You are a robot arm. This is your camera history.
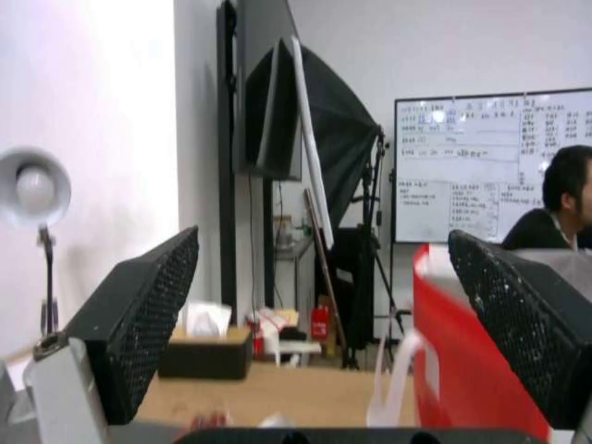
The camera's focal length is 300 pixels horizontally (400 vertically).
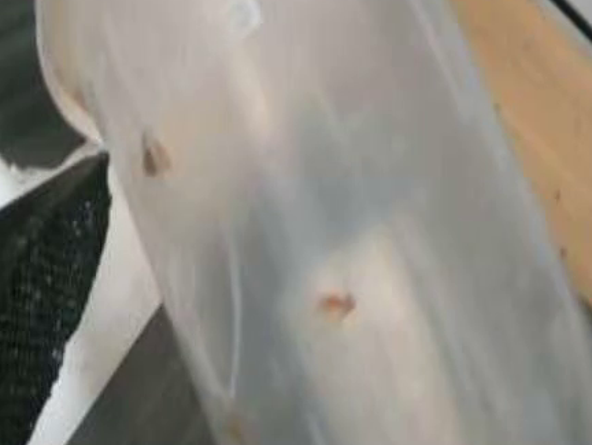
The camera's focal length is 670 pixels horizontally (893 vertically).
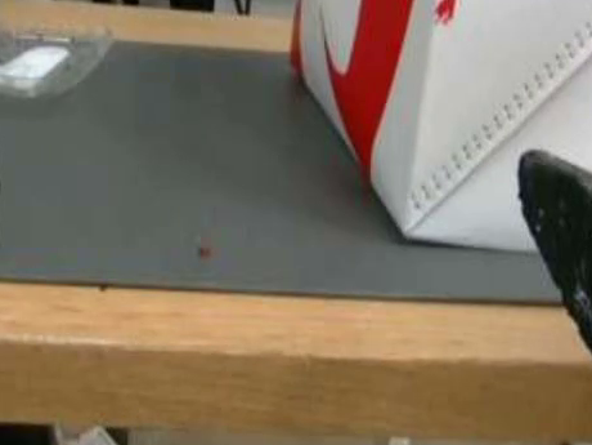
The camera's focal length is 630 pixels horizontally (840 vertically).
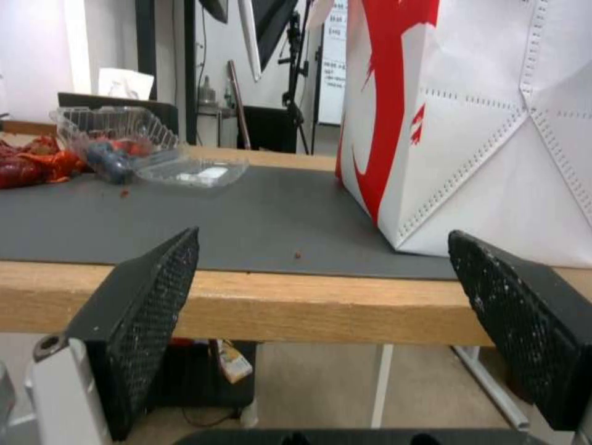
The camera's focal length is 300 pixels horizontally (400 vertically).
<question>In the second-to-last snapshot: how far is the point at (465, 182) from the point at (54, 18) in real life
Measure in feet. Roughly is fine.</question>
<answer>~2 ft</answer>
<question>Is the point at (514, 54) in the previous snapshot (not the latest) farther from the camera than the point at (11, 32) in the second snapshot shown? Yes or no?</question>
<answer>yes</answer>
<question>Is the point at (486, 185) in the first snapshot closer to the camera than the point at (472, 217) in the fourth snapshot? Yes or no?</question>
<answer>no</answer>
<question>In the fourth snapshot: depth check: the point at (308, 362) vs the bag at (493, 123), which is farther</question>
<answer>the point at (308, 362)</answer>
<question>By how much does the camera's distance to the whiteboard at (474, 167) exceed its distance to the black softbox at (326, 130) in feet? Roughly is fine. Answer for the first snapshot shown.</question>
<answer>~3 ft</answer>
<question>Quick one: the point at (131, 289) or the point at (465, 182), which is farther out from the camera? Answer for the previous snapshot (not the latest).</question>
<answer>the point at (465, 182)</answer>
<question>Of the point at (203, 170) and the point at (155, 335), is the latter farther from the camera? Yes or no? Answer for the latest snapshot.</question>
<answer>no</answer>
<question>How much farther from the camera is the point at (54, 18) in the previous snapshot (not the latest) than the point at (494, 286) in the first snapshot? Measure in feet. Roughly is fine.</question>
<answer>2 ft</answer>
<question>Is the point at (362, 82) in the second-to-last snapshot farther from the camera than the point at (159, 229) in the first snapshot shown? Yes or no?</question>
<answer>no</answer>
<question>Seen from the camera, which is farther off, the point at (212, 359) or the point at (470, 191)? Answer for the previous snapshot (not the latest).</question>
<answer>the point at (470, 191)</answer>
